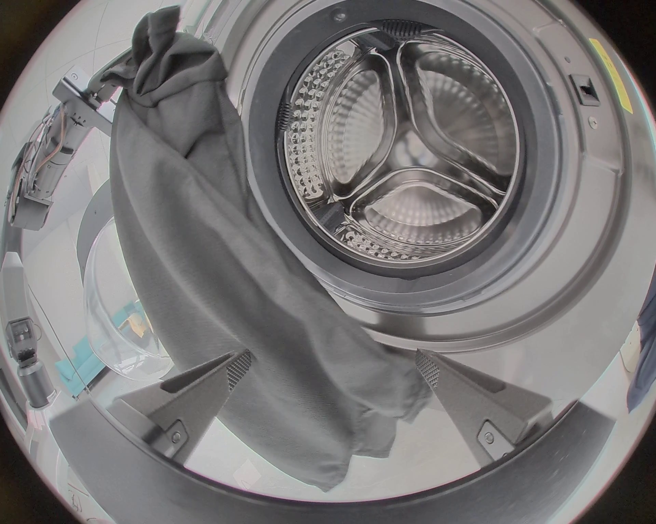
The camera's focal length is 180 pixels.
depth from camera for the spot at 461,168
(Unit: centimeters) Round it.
Close to 28 cm.
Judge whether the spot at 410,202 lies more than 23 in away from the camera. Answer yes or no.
No
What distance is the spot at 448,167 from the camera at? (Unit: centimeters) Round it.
Estimated at 29 cm.
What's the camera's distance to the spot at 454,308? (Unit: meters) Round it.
Maybe 0.14 m.
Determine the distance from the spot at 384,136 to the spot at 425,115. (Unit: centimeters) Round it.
About 10 cm.
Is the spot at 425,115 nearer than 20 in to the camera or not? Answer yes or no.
Yes
